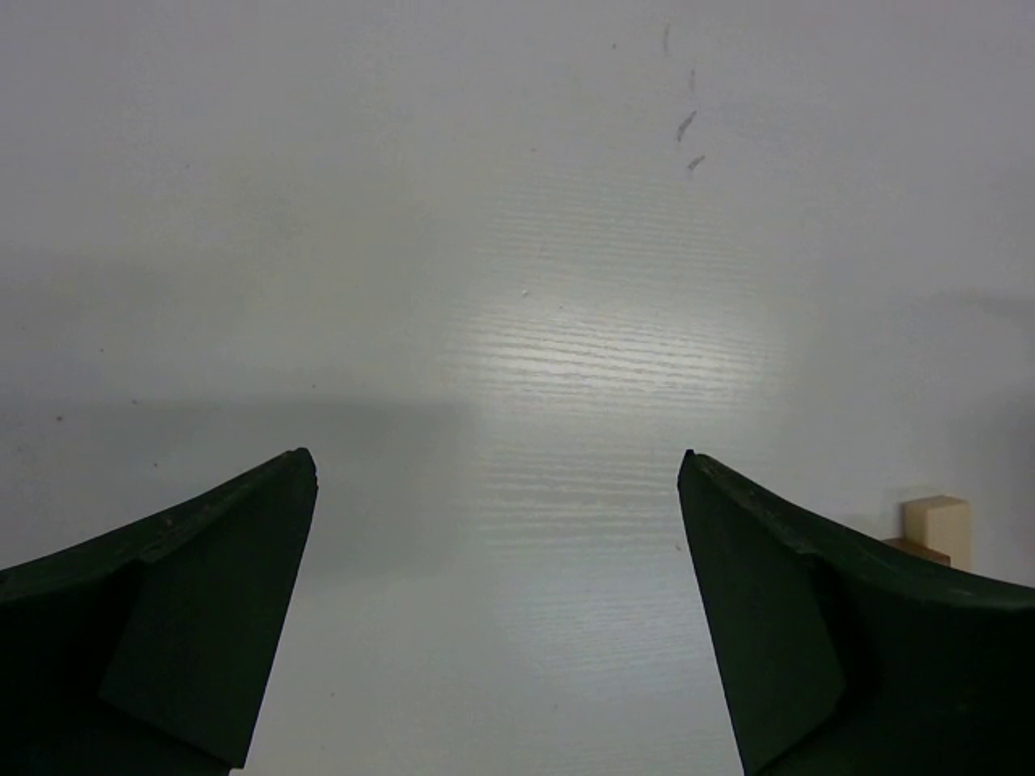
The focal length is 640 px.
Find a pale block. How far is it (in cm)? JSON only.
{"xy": [935, 521], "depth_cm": 32.1}
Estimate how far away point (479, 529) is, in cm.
27.4
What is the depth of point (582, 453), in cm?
28.4
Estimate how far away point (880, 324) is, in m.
0.320
